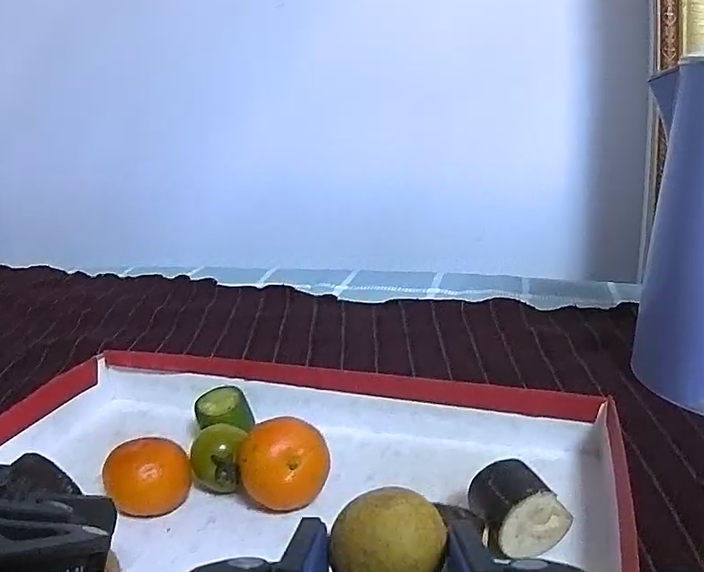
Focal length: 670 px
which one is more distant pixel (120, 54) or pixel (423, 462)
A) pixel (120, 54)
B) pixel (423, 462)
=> A
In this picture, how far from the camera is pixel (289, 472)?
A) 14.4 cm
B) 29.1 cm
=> B
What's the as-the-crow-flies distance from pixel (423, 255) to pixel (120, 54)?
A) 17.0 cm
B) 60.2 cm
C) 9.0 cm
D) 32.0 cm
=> B
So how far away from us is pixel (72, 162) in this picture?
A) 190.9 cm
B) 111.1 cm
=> B
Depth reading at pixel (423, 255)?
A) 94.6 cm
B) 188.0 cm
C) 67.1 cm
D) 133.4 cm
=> A
